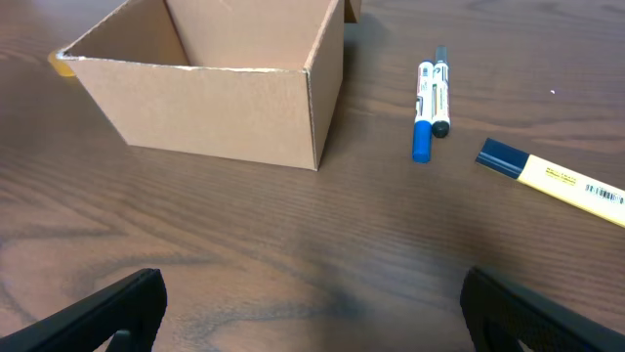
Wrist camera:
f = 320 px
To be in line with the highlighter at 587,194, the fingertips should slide 20 cm right.
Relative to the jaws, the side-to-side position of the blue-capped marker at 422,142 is 9 cm right.
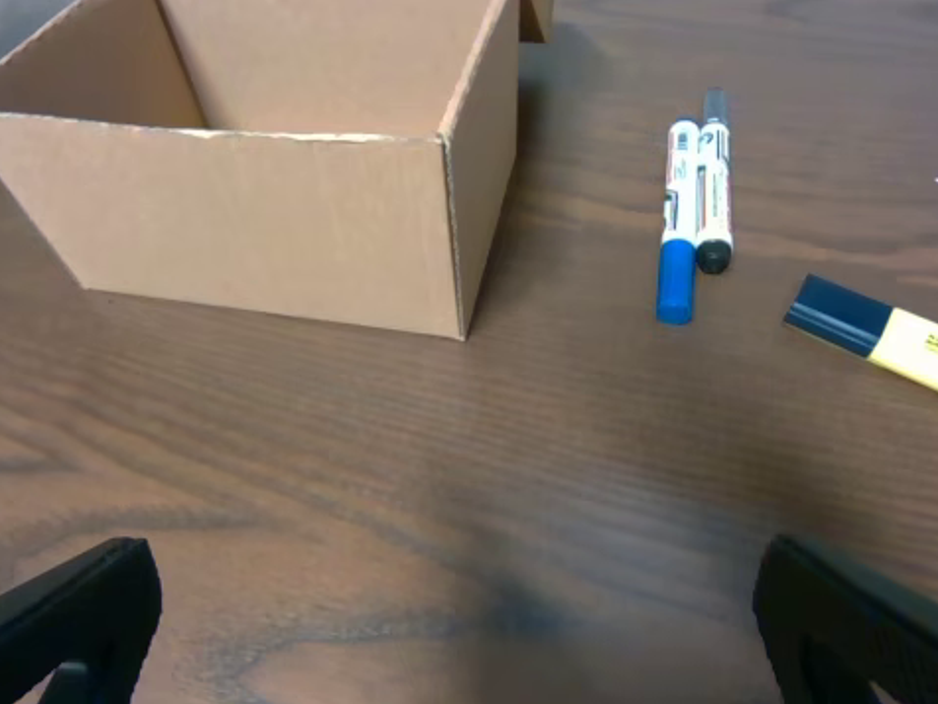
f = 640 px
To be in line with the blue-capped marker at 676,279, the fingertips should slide 9 cm right.
